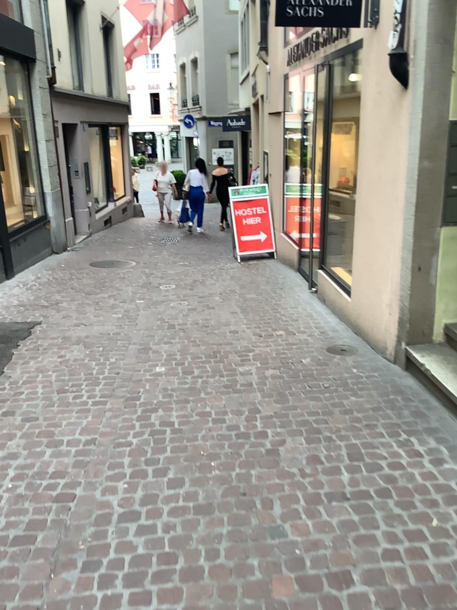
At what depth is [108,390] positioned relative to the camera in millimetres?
3950

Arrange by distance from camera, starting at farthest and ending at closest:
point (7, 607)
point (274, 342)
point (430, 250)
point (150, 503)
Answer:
point (274, 342) → point (430, 250) → point (150, 503) → point (7, 607)

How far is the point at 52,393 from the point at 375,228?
2.74 m

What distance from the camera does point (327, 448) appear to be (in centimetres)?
302

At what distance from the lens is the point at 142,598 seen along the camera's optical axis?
80.8 inches

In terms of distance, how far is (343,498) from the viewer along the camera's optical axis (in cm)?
257

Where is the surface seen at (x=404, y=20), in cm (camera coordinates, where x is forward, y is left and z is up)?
(357, -113, 183)

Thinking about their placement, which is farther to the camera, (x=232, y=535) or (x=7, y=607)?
(x=232, y=535)

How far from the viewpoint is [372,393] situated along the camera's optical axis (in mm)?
3721

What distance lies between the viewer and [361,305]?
480cm

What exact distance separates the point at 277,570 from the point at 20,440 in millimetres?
1764

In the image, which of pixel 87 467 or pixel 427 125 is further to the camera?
pixel 427 125

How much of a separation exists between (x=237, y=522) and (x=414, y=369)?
6.81 ft

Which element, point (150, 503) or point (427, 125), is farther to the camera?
point (427, 125)

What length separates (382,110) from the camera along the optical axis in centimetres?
420

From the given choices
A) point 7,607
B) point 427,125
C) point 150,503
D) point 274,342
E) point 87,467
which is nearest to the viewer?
point 7,607

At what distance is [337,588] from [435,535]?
525 millimetres

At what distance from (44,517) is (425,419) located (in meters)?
2.15

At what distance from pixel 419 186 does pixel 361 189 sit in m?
0.92

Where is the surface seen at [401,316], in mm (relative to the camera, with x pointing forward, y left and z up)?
(3965, -1227, -80)

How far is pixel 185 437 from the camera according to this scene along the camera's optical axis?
127 inches

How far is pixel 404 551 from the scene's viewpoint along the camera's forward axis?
2.22 meters

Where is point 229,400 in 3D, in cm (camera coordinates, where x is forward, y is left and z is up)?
(372, -1, -63)
